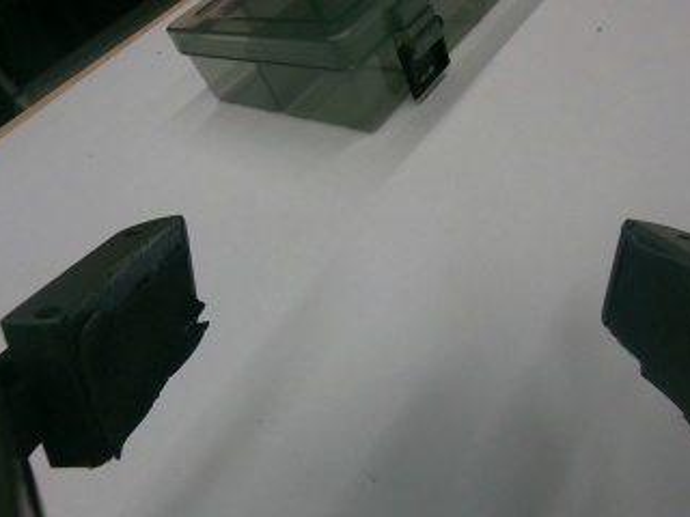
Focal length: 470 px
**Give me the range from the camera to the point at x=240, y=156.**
approximately 0.239 m

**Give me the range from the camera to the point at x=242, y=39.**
approximately 0.215 m

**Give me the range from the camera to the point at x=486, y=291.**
approximately 0.141 m

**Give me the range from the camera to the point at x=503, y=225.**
approximately 0.155 m

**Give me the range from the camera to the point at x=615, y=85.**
approximately 0.179 m

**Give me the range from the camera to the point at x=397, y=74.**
approximately 0.207 m

